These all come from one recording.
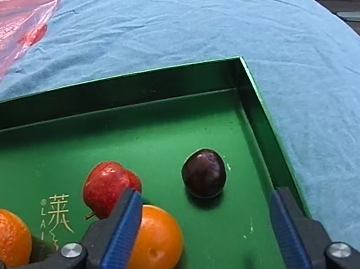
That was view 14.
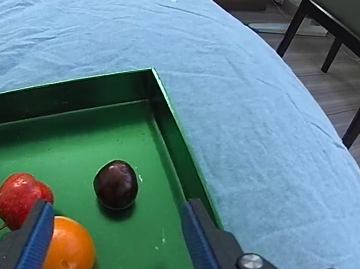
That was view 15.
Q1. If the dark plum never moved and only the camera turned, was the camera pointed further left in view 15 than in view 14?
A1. no

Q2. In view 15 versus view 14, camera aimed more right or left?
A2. right

